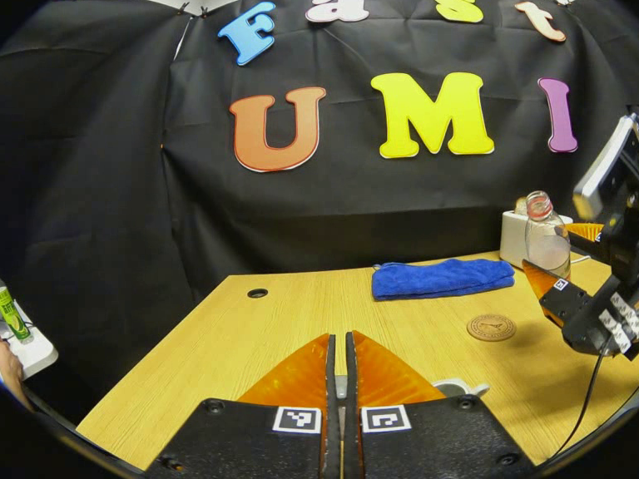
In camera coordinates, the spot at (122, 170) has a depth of 23.4 in.
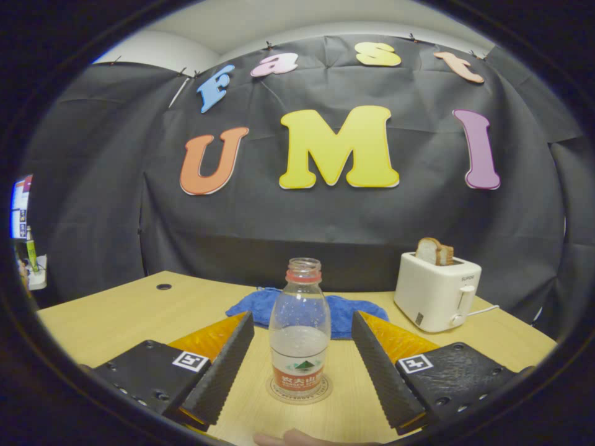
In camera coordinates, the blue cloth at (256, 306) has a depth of 16.4 in.
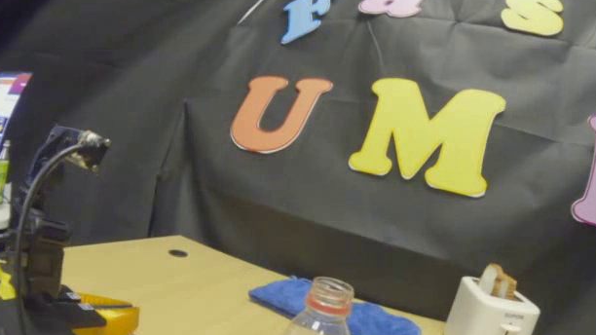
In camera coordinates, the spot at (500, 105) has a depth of 25.4 in.
